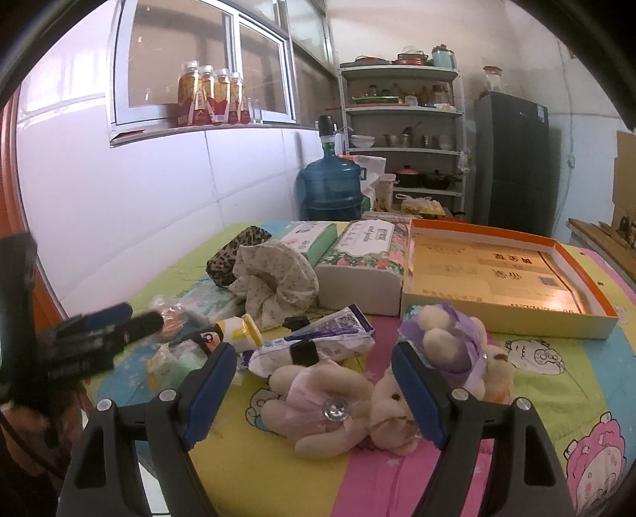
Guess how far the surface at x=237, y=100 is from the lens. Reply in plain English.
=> It's about 21.4 inches away.
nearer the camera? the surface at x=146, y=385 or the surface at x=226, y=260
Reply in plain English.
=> The nearer one is the surface at x=146, y=385.
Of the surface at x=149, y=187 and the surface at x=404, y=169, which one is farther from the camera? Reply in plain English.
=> The surface at x=404, y=169 is farther.
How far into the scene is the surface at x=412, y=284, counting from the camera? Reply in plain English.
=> It's about 10.4 inches away.
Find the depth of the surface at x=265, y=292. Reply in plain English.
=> About 9.7 inches from the camera.
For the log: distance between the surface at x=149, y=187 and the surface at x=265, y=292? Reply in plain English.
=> Around 13.4 inches.
